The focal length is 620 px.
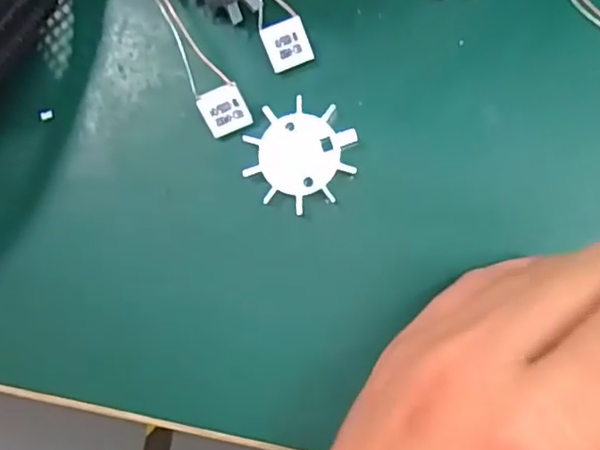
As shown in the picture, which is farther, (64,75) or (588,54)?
(64,75)

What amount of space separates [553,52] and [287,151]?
10.1 cm

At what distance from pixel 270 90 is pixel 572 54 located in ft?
0.356

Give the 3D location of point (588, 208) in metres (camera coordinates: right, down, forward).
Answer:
(0.102, -0.006, 0.212)

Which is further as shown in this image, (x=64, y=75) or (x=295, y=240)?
(x=64, y=75)

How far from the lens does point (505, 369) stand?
139 millimetres

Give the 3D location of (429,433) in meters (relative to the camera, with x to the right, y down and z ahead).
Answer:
(0.031, 0.049, 0.142)

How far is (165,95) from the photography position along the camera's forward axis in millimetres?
243

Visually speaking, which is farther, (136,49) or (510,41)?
(136,49)

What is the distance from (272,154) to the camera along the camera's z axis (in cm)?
22.6

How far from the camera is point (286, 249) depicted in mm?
228

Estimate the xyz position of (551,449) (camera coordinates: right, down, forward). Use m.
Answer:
(0.053, 0.048, 0.125)

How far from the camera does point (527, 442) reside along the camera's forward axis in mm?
126

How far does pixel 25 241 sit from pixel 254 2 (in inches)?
5.00

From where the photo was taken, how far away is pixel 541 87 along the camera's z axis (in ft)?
0.715

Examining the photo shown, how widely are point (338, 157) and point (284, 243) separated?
0.037 m

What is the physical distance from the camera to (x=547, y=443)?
0.411ft

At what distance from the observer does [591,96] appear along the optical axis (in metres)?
0.215

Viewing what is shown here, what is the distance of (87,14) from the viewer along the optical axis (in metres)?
0.254

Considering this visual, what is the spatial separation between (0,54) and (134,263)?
0.086 metres

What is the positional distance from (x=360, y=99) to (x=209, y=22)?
0.213ft
